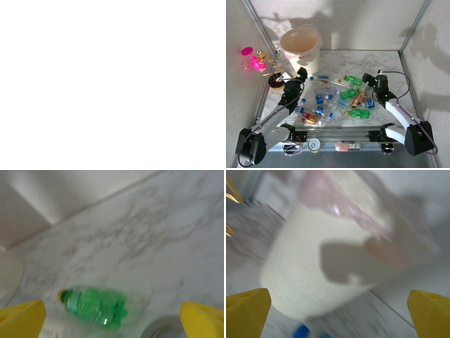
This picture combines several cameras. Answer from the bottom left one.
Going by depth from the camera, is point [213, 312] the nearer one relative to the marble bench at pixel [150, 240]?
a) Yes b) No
a
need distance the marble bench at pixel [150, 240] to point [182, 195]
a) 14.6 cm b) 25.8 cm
a
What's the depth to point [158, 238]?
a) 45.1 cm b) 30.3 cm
b
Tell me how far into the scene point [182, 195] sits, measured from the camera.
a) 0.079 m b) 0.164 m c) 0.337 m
c
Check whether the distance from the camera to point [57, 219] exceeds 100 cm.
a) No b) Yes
a
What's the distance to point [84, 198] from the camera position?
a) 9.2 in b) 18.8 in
b
